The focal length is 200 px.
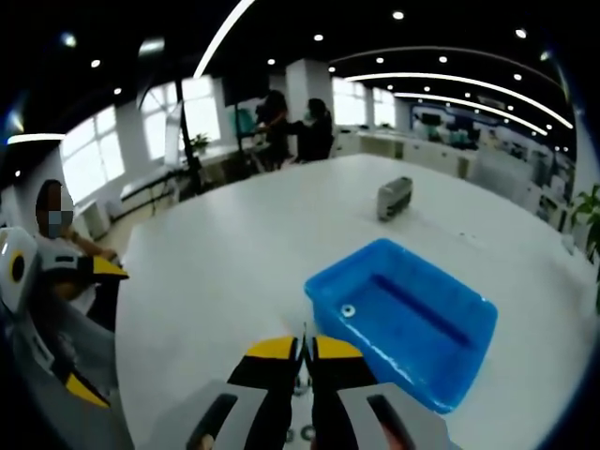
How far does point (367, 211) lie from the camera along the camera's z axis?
40.4 cm

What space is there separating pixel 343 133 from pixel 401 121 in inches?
148.36

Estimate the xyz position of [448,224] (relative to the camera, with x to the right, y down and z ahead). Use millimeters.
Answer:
(314, -31, 342)

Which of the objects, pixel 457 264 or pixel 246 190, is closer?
pixel 457 264

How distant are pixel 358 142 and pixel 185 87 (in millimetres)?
3526

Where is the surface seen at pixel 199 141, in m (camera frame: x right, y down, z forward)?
(-1.506, -1.419, 2.333)

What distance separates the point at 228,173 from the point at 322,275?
8.678 feet

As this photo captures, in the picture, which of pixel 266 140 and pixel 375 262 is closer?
pixel 375 262

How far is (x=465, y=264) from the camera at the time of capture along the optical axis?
0.238m

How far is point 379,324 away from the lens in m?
0.183

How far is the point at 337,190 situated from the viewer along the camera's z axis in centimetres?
51.8

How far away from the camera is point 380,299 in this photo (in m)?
0.211

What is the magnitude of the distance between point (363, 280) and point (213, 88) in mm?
4481

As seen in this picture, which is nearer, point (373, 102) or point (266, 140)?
point (266, 140)

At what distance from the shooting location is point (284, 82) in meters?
3.456

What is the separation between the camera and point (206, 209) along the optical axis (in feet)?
1.611

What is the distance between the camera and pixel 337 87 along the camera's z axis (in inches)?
155.86
